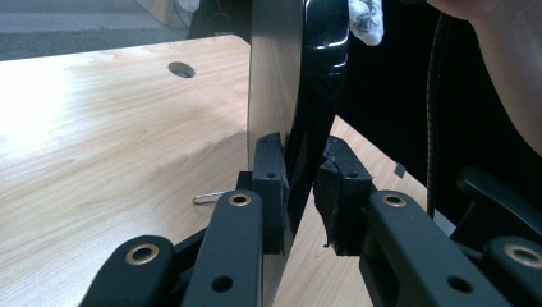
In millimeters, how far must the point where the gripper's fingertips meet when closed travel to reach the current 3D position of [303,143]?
26

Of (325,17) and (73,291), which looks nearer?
(325,17)

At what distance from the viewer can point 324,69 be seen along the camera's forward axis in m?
0.076

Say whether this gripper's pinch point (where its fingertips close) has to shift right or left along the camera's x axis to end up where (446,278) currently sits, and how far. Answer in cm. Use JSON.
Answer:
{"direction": "right", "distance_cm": 2.2}

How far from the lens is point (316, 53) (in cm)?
7.4

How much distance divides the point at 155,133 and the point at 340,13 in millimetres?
366

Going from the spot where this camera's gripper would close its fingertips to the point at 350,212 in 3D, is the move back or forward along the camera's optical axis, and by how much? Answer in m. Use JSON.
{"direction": "back", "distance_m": 0.032}

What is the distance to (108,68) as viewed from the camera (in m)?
0.438

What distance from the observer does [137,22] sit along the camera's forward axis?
175.6cm

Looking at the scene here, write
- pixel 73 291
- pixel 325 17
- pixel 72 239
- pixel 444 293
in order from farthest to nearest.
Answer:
pixel 72 239, pixel 73 291, pixel 325 17, pixel 444 293

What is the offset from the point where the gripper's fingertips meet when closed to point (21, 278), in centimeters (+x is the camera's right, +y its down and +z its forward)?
(-21.8, 10.2, 11.9)

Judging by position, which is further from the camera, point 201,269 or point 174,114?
point 174,114

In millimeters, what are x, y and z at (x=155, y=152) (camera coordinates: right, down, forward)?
(-154, -1, 368)

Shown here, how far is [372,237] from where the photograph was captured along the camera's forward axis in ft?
0.245

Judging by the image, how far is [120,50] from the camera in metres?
0.480

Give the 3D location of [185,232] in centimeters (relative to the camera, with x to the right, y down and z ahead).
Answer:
(-9.7, 8.9, 31.5)

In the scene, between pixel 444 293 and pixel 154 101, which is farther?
pixel 154 101

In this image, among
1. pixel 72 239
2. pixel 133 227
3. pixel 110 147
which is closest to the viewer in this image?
pixel 72 239

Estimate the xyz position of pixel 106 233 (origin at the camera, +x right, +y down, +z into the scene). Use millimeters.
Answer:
(-166, 81, 279)

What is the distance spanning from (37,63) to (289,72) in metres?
0.456

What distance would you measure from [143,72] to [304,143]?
46.2 centimetres

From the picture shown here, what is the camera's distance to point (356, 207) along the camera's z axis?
0.261ft

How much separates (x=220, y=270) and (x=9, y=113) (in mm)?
404

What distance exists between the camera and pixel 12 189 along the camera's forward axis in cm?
27.0

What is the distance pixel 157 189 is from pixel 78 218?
84 millimetres

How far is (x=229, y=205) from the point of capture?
72mm

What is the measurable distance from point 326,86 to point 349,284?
0.346 meters
